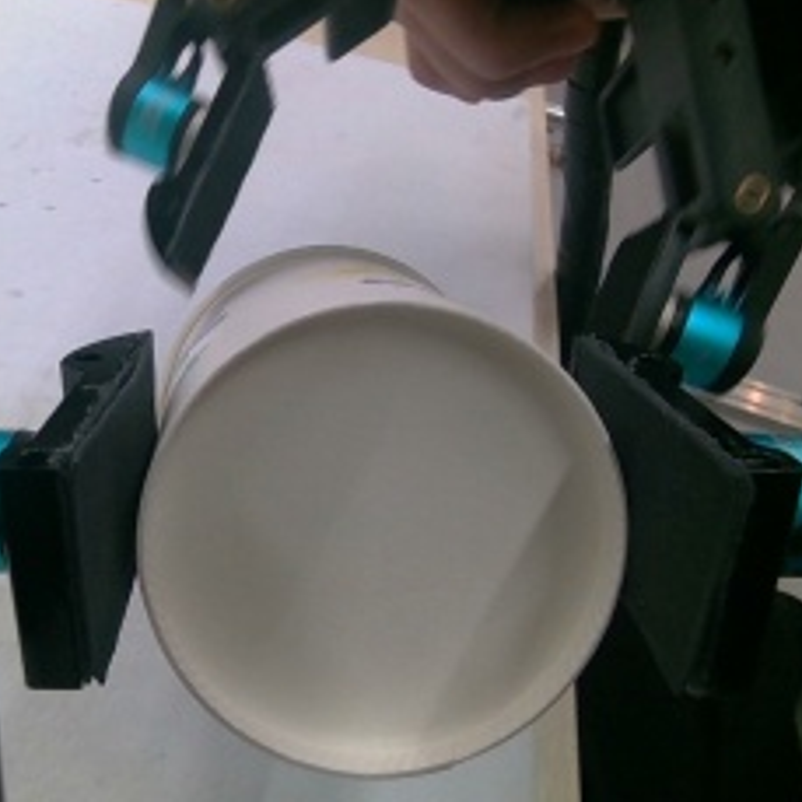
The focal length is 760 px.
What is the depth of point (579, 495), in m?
0.085
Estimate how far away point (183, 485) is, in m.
0.084
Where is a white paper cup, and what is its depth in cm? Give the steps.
Location: (383, 506)
Edges: (236, 730), (491, 328)
Span in the image = √((491 − 236)² + (730 − 328)²) = 476 px
True span ≈ 5.3 cm
Distance = focal length × true span / span in the image = 760 × 5.3 / 476 = 8.5 cm
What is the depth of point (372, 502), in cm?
8.4
